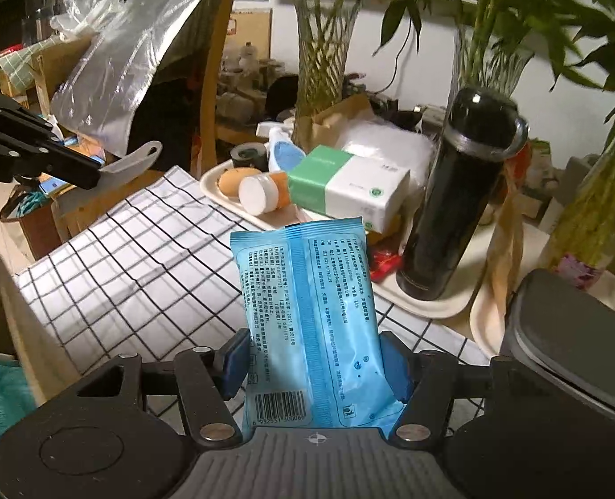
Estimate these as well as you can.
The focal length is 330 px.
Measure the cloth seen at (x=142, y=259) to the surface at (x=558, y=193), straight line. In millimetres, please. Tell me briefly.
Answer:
The distance separating the cloth seen at (x=142, y=259) and the surface at (x=558, y=193) is roughly 778 millimetres.
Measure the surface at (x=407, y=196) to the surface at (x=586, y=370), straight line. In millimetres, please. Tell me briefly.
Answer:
The distance separating the surface at (x=407, y=196) and the surface at (x=586, y=370) is roughly 291 millimetres.
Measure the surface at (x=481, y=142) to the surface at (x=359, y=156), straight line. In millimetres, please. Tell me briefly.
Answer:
The distance separating the surface at (x=481, y=142) and the surface at (x=359, y=156) is roughly 201 millimetres.
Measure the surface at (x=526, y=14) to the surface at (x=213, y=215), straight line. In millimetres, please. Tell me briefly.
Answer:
The distance separating the surface at (x=526, y=14) and the surface at (x=213, y=215) is roughly 481 millimetres.
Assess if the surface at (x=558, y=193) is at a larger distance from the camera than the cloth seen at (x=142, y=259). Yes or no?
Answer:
yes
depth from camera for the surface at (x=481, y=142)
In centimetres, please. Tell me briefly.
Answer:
Measured from the camera, the surface at (x=481, y=142) is 24.1 centimetres away.
